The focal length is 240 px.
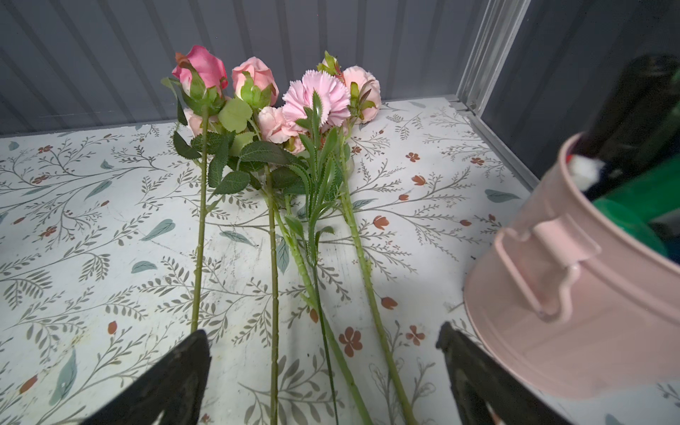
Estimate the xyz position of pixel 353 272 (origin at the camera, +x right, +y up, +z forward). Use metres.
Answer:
(0.020, -0.050, 0.200)

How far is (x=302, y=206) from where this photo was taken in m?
0.25

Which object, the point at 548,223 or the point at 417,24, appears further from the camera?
the point at 417,24

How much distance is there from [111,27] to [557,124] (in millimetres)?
575

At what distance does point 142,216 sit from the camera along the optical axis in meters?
0.25

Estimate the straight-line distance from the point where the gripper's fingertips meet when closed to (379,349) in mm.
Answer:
86

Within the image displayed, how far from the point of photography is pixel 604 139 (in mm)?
105

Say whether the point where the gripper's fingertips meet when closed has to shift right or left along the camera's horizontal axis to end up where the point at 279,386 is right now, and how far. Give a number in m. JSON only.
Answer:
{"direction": "left", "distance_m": 0.032}

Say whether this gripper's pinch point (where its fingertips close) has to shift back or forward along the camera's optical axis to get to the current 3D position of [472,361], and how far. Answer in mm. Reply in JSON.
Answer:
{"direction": "back", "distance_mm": 17}

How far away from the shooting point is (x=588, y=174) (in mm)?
104

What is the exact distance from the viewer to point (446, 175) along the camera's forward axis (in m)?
0.27

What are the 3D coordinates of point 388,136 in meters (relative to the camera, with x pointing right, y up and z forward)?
(0.081, 0.091, 0.325)

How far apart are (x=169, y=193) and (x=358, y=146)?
0.23m

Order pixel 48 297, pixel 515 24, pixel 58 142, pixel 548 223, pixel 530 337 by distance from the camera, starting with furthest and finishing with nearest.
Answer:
pixel 58 142 → pixel 515 24 → pixel 48 297 → pixel 530 337 → pixel 548 223

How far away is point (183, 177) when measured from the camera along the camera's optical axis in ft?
0.93

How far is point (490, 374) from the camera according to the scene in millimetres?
70

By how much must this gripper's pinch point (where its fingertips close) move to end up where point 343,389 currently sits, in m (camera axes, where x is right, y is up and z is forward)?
(0.008, -0.056, 0.055)

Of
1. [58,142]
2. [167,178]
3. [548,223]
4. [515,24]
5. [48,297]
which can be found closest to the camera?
[548,223]

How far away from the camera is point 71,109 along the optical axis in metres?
0.38

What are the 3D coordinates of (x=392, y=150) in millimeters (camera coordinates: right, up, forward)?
(81, 69, 306)

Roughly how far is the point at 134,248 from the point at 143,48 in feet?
0.91

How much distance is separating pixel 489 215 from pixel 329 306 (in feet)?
0.59

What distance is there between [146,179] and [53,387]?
0.20 metres

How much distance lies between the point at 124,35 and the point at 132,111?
108 mm

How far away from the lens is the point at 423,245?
0.21 metres

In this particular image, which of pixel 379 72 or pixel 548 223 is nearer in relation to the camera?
pixel 548 223

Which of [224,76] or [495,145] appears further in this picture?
[495,145]
